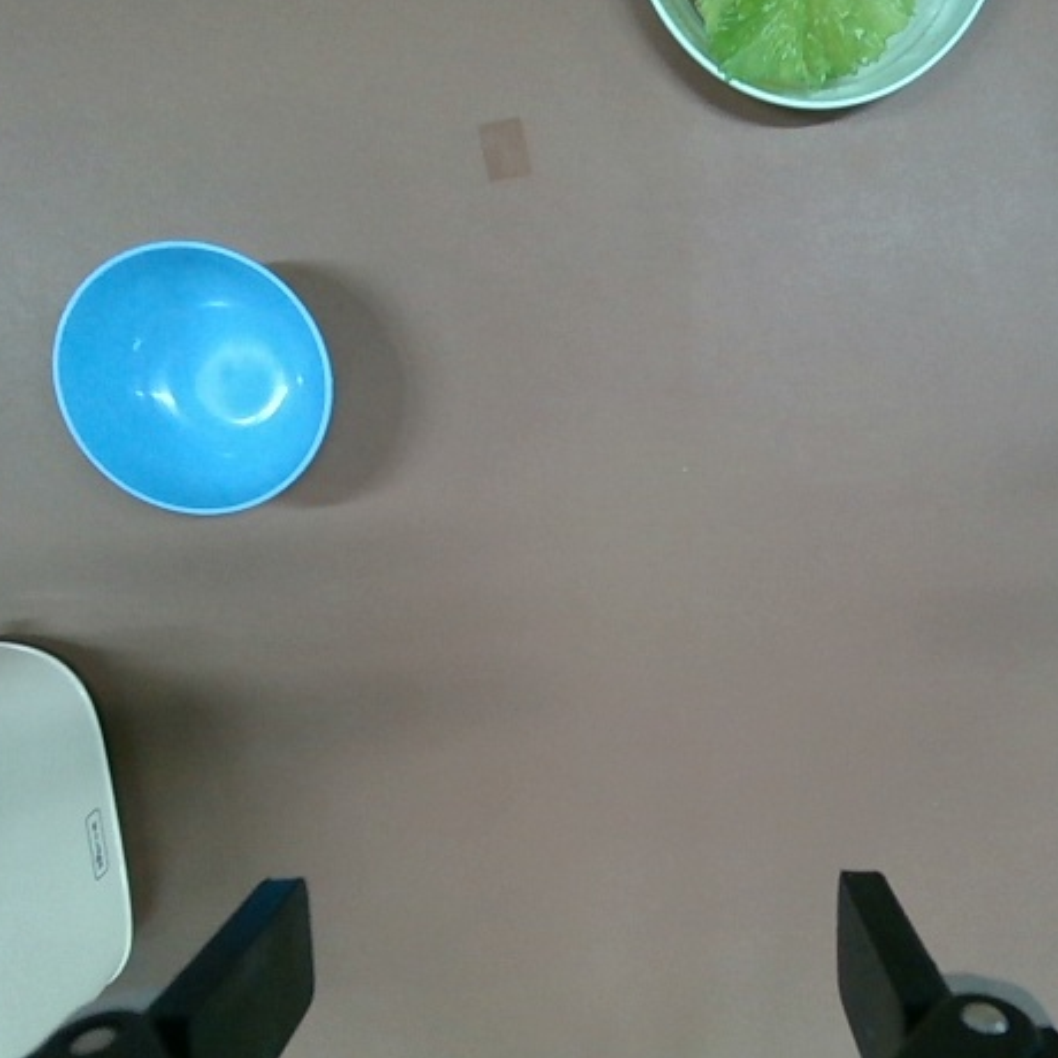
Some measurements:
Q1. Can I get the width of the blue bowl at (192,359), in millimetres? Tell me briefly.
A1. 135 millimeters wide.

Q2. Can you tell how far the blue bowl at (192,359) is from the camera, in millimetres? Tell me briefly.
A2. Looks like 481 millimeters.

